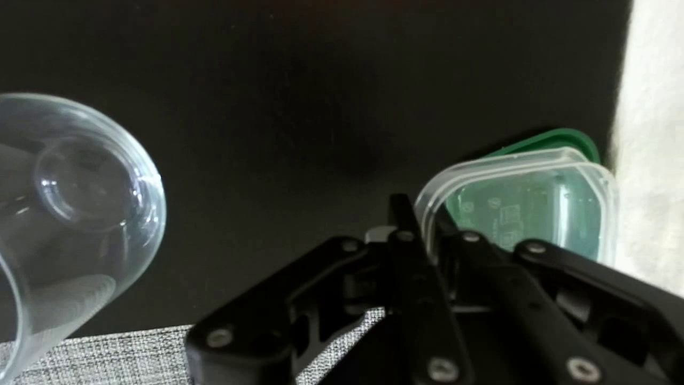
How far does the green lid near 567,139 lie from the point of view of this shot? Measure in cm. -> roughly 22.4 cm
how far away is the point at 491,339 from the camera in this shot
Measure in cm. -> roughly 8.8 cm
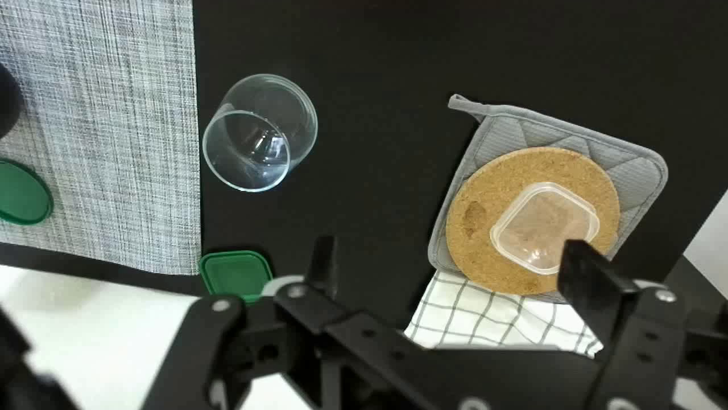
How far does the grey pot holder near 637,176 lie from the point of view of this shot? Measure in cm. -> roughly 42.8 cm
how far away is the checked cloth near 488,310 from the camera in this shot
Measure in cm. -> roughly 52.8 cm
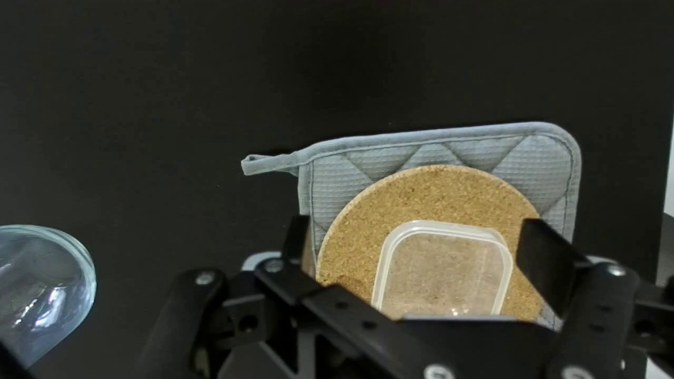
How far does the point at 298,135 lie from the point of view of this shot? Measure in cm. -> roughly 27.2 cm
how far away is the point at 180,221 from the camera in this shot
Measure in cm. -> roughly 29.4 cm
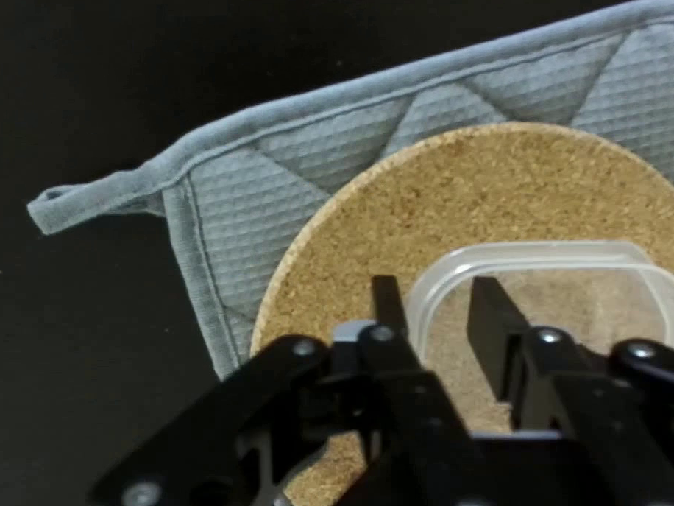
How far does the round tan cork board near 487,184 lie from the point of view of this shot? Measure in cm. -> roughly 17.8 cm
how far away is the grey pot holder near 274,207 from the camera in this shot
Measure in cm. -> roughly 18.0 cm
